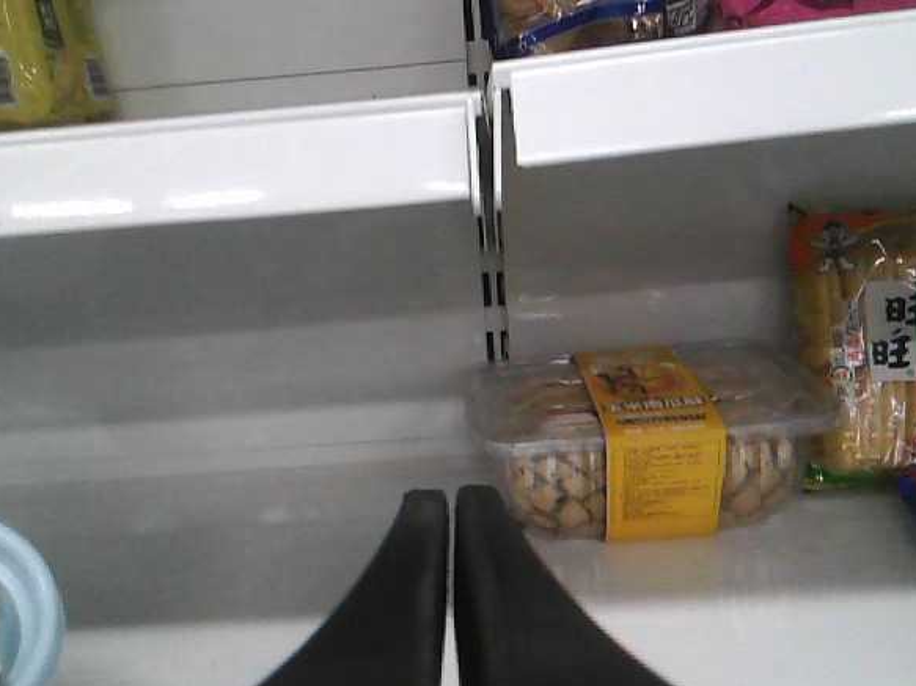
1. Scanning the photo from its left edge to its right, does the centre come after or before the basket located at (0,595)?
After
2. If something struck the yellow label located at (663,430) on its left as seen in the photo, would the yellow label located at (663,430) move toward the edge or the middle of the frame?
The edge
